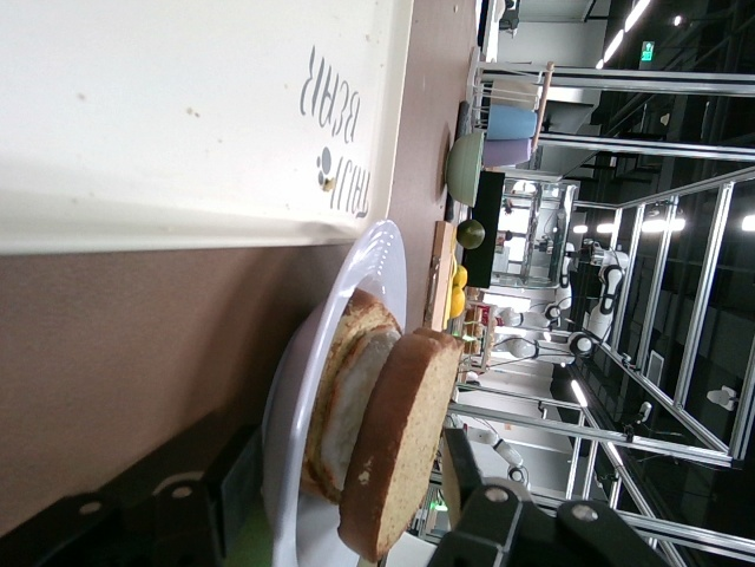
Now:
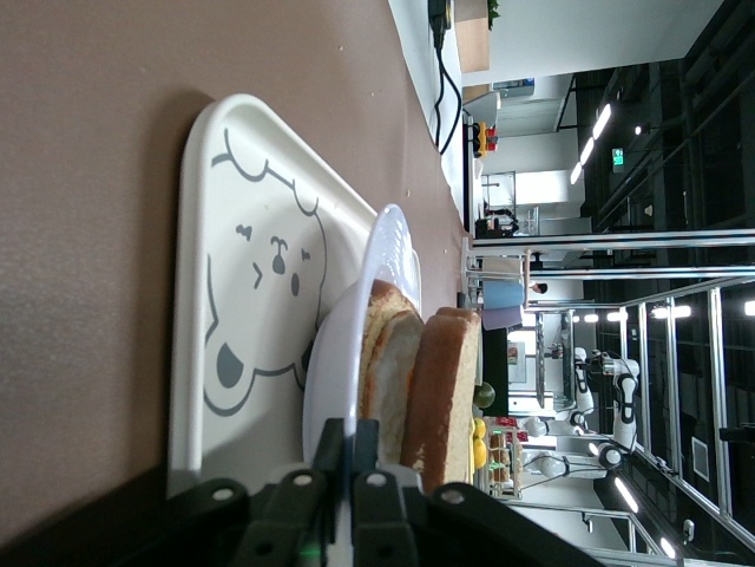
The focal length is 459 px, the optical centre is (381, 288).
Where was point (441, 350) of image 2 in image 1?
moved
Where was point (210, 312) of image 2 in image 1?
out of view
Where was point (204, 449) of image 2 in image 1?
out of view
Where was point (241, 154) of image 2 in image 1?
out of view
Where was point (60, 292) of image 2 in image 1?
out of view
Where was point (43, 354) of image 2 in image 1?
out of view
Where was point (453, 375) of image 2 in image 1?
moved
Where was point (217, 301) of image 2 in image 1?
out of view
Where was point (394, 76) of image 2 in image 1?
out of view
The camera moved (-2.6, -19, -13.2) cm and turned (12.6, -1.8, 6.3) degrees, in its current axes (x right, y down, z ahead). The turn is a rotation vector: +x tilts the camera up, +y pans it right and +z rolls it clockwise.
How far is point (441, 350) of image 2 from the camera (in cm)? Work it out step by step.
In image 1: it moved, so can't triangulate
Depth by eye ≈ 20.2 cm
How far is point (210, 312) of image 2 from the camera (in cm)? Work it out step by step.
In image 1: out of view, so can't triangulate
Depth by eye ≈ 15.4 cm
